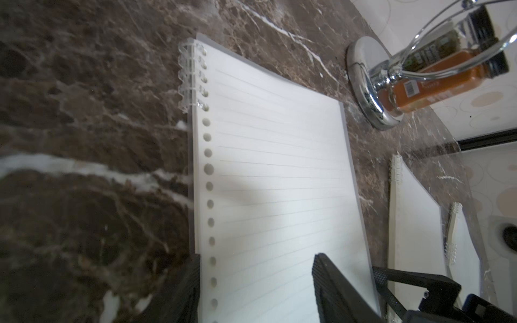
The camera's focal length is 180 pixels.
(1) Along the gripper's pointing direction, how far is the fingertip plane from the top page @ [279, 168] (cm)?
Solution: 7.3 centimetres
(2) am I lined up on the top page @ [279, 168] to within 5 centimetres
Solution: Yes
